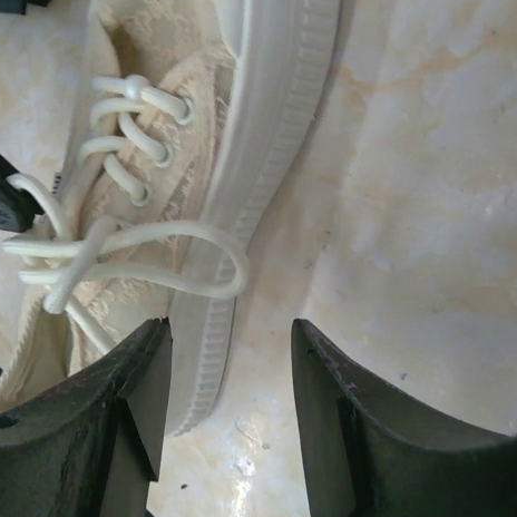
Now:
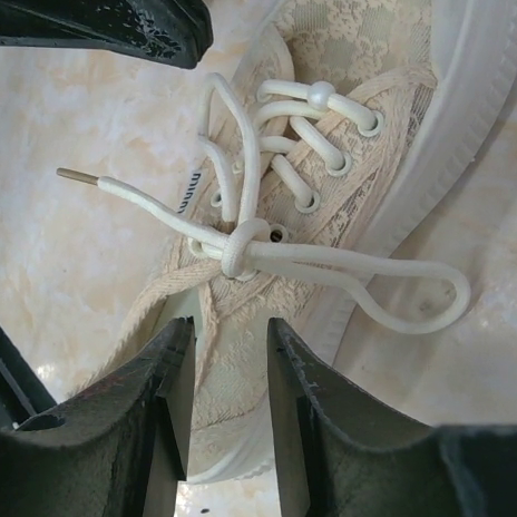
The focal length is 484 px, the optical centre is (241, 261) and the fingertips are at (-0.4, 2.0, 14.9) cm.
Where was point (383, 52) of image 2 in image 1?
[196, 30]
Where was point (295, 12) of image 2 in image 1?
[111, 1]
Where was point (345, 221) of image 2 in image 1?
[177, 210]
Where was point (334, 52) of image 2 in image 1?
[160, 33]
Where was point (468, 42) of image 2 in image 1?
[253, 13]
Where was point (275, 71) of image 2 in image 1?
[103, 66]
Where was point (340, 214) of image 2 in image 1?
[171, 204]
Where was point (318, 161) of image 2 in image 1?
[144, 154]
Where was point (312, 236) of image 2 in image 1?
[150, 228]
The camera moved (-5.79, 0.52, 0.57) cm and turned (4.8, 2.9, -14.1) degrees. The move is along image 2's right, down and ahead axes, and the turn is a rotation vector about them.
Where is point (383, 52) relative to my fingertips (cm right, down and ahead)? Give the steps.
Match in image 1: (196, 30)
Lens distortion: small
With the camera's turn undone = (196, 30) rotated by (-4.8, -2.9, 14.1) degrees = (224, 70)
Parallax in x = 224 - 383 = -159 px
Pixels from centre = 224 - 241 = -17 px
Depth = (focal length * move right - pixels from centre * move ahead) / parallax = (484 * (-5.79) - (-17) * 0.57) / (-159) = (-2802.36 - (-9.69)) / (-159) = -2792.67 / (-159) = 17.6 cm
Right of the camera = (x - centre x) * depth / focal length = (383 - 241) * 17.6 / 484 = 5.2 cm
Down from the camera = (y - centre y) * depth / focal length = (52 - 261) * 17.6 / 484 = -7.6 cm
Offset = (right, down, depth) - fingertips = (5.2, -7.6, 17.6) - (-0.4, 2.0, 14.9) = (5.6, -9.6, 2.7) cm
Between the fingers? no
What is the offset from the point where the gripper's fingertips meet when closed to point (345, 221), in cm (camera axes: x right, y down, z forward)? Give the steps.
Match in image 1: (177, 210)
Lens distortion: small
With the camera's turn undone = (177, 210) rotated by (-4.8, -2.9, 14.1) degrees = (162, 233)
Parallax in x = 162 - 345 = -183 px
Pixels from centre = 162 - 241 = -79 px
Depth = (focal length * move right - pixels from centre * move ahead) / parallax = (484 * (-5.79) - (-79) * 0.57) / (-183) = (-2802.36 - (-45.03)) / (-183) = -2757.33 / (-183) = 15.1 cm
Right of the camera = (x - centre x) * depth / focal length = (345 - 241) * 15.1 / 484 = 3.2 cm
Down from the camera = (y - centre y) * depth / focal length = (221 - 261) * 15.1 / 484 = -1.2 cm
Offset = (right, down, depth) - fingertips = (3.2, -1.2, 15.1) - (-0.4, 2.0, 14.9) = (3.6, -3.2, 0.2) cm
Between the fingers? no
